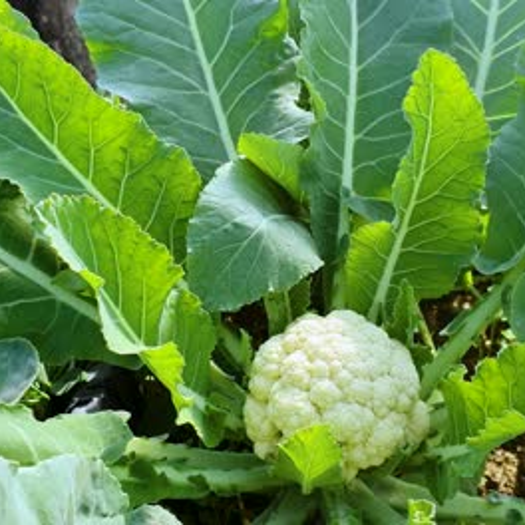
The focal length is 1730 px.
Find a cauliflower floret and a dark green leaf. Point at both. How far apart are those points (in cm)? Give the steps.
Cauliflower floret: pixel (337, 390), depth ≈ 135.6 cm
Dark green leaf: pixel (245, 241), depth ≈ 134.6 cm
Offset in the image plane ≈ 13.7 cm
Depth offset = 135.6 - 134.6 = 1.0 cm
Straight-line distance = √(offset in the image plane² + depth offset²) = √(13.7² + 1.0²) = 13.7 cm
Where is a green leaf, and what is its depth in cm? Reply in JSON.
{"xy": [426, 195], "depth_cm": 139.7}
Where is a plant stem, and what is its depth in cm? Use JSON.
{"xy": [476, 323], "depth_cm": 145.8}
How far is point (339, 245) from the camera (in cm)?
143.7
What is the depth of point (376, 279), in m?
1.45
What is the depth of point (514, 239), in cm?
145.0
